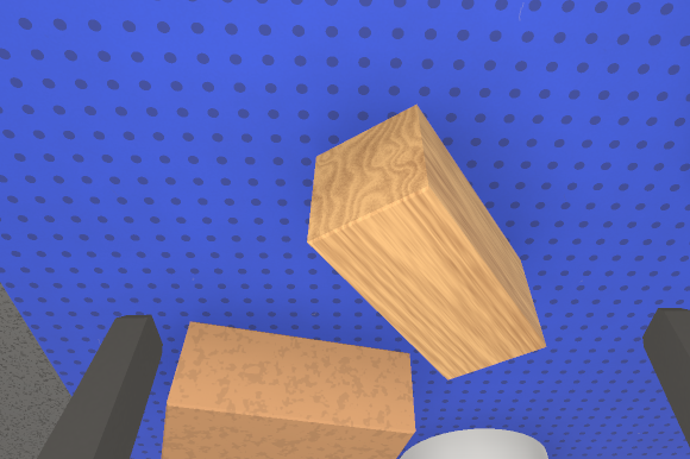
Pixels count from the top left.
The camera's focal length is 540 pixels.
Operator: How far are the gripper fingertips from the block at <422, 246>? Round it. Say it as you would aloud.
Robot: four centimetres
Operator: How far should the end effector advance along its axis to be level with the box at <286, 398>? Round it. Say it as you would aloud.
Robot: five centimetres
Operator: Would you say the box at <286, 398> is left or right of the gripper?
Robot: left
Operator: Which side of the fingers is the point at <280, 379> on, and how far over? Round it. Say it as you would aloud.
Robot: four centimetres to the left
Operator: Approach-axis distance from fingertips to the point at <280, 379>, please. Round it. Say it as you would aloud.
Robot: six centimetres
